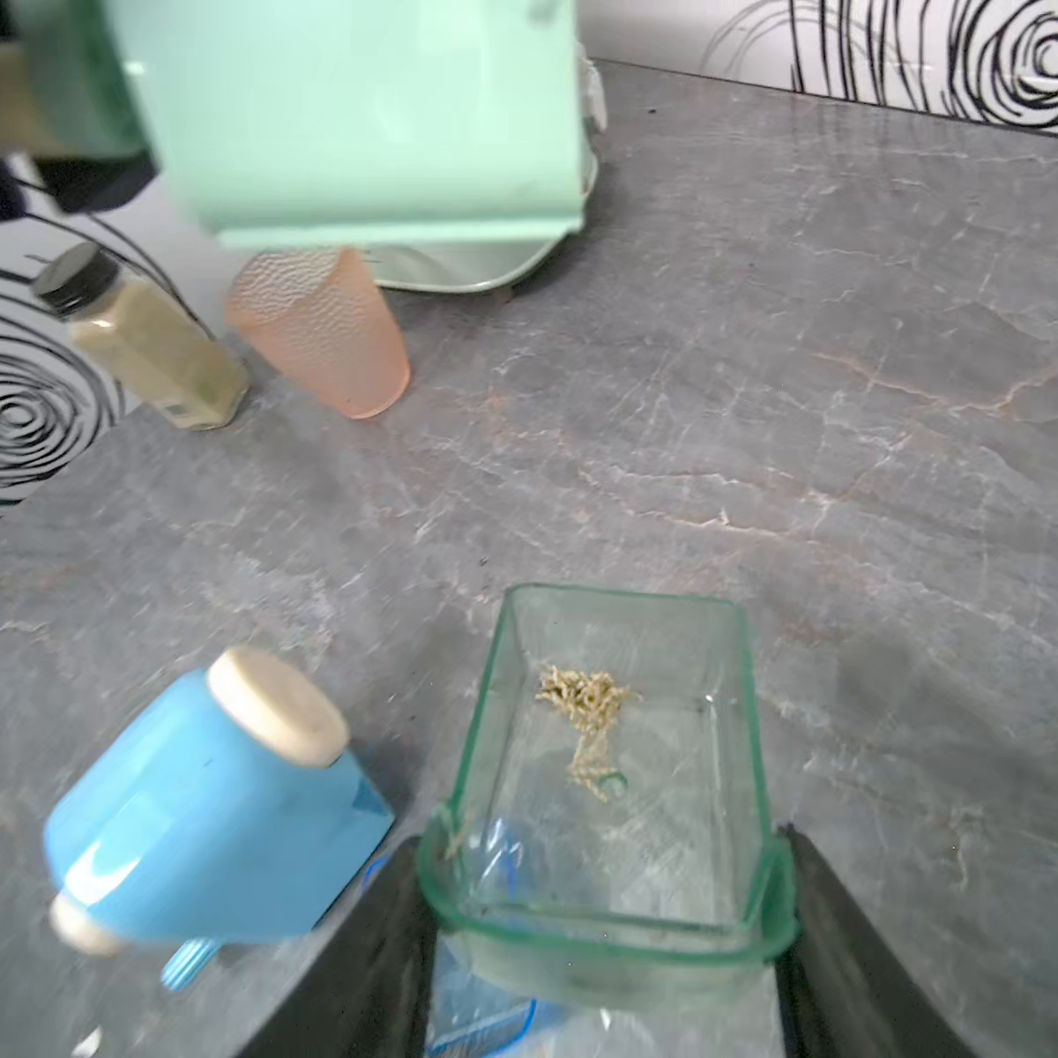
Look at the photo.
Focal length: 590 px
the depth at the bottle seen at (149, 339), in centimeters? Around 34.6cm
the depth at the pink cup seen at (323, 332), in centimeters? Around 30.0cm
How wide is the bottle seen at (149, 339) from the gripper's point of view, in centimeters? Around 5.7cm
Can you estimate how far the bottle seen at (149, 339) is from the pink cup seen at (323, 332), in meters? Around 0.133m
